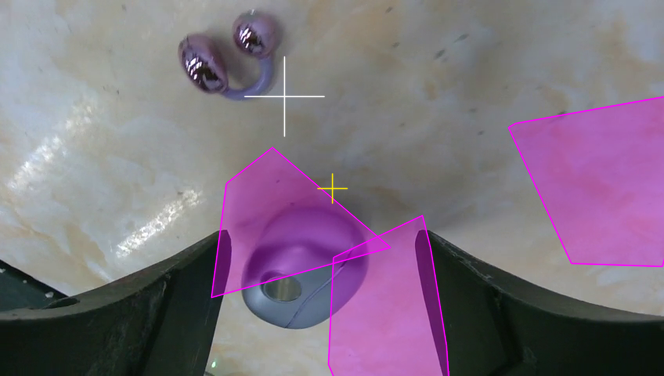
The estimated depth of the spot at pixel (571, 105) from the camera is 12.1 centimetres.
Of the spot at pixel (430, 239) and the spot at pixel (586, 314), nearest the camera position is the spot at pixel (586, 314).
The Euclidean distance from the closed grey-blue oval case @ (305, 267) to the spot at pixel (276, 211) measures 3.0 centimetres.
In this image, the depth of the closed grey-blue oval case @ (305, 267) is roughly 13.3 centimetres.
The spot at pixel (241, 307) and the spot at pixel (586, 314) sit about 16.6 centimetres from each other.
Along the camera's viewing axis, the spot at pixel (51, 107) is 12.3 centimetres out.
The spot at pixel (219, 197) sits 14.5 centimetres from the camera.
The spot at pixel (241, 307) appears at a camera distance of 18.9 centimetres.
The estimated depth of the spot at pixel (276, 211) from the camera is 15.0 centimetres.
